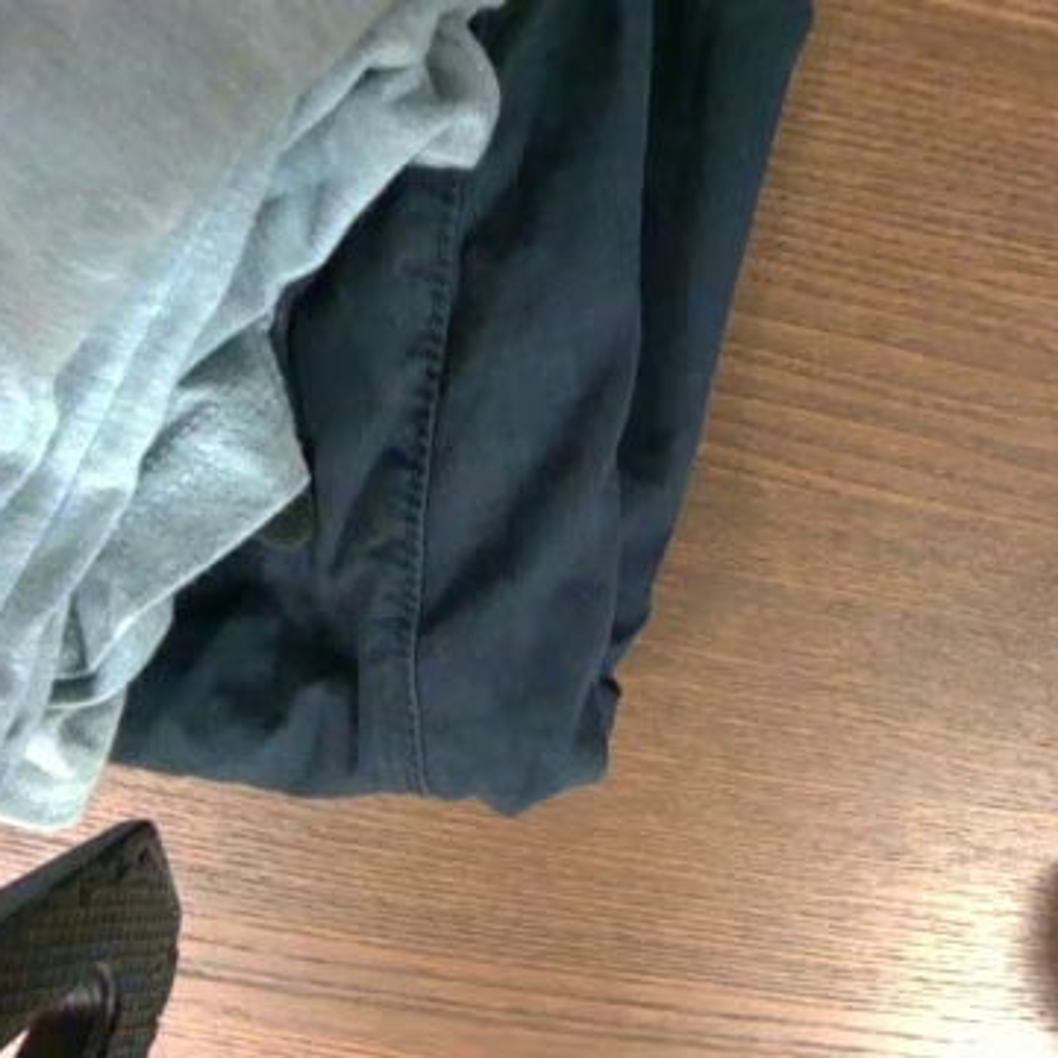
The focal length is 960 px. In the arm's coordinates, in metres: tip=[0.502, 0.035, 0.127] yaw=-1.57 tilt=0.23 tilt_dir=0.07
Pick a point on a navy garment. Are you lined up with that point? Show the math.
Navy garment: pixel (389, 656)
Spot straight below the gripper: (649, 571)
Offset right in the picture ~ -0.050 m
Offset up in the picture ~ -0.009 m
Picture right, in the arm's axes = (cos(yaw), sin(yaw)) = (cos(-1.57), sin(-1.57)) = (0.001, -1.000)
Picture up, in the arm's axes = (-sin(yaw), cos(yaw)) = (1.000, 0.001)
Move = offset right * picture right + offset up * picture up = -0.050 * (0.001, -1.000) + (-0.009) * (1.000, 0.001) = (-0.009, 0.050) m
Target = tip + move = (0.502, 0.035) + (-0.009, 0.050) = (0.493, 0.085) m
Distance to move = sqrt((-0.009)**2 + 0.050**2) = 0.051 m
Lined up (within 0.02 m)? 0.051 >= 0.02, so no
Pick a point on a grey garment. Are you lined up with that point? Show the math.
Grey garment: pixel (30, 186)
Spot straight below the gripper: (649, 571)
Offset right in the picture ~ -0.078 m
Offset up in the picture ~ 0.070 m
Picture right, in the arm's axes = (cos(yaw), sin(yaw)) = (cos(-1.57), sin(-1.57)) = (0.001, -1.000)
Picture up, in the arm's axes = (-sin(yaw), cos(yaw)) = (1.000, 0.001)
Move = offset right * picture right + offset up * picture up = -0.078 * (0.001, -1.000) + 0.070 * (1.000, 0.001) = (0.070, 0.078) m
Target = tip + move = (0.502, 0.035) + (0.070, 0.078) = (0.572, 0.113) m
Distance to move = sqrt(0.070**2 + 0.078**2) = 0.105 m
Lined up (within 0.02 m)? 0.105 >= 0.02, so no
